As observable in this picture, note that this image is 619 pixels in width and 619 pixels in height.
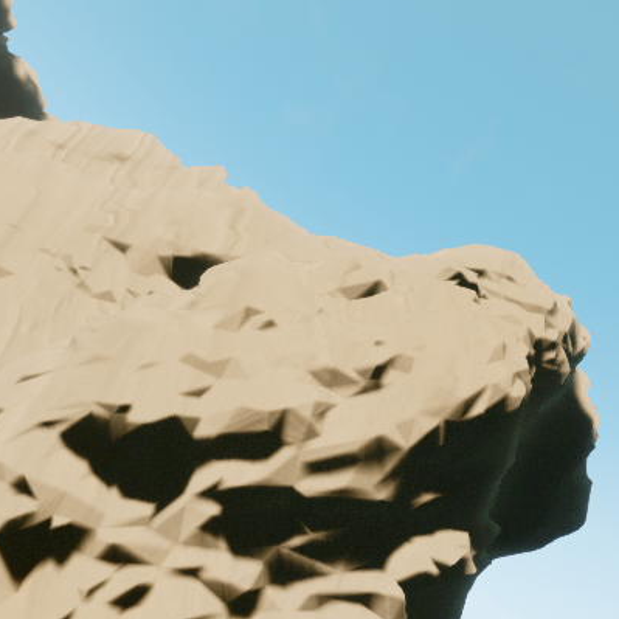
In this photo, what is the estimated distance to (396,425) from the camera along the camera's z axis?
12.3m

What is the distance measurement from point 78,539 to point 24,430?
2.67 metres

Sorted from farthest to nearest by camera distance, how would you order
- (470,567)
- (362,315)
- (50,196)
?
1. (50,196)
2. (362,315)
3. (470,567)

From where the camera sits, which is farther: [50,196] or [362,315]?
[50,196]

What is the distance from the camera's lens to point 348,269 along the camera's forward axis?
16.1 metres

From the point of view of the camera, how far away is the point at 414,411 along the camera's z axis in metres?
12.4

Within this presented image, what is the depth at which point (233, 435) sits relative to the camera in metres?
11.9

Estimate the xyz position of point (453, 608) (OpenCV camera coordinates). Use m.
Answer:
(3.77, 7.67, 12.94)

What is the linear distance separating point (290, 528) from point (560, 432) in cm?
1388

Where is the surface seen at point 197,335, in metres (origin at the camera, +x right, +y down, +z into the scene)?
(-2.81, 0.65, 13.04)

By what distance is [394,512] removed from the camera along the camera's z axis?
1240cm

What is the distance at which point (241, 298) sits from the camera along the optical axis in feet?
46.0

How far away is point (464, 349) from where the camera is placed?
13.6m

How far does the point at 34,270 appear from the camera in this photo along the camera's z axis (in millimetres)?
19199

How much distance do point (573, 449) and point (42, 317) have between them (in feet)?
67.4

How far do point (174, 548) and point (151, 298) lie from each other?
6.94 m

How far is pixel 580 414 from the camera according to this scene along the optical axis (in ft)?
68.8

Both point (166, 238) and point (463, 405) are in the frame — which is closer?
point (463, 405)

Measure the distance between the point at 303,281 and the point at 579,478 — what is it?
1470 centimetres

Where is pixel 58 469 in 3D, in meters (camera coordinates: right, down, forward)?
(-5.41, 3.45, 11.38)

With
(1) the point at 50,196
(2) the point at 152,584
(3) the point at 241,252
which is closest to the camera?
(2) the point at 152,584

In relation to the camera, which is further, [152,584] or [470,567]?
[470,567]

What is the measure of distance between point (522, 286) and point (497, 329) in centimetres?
445
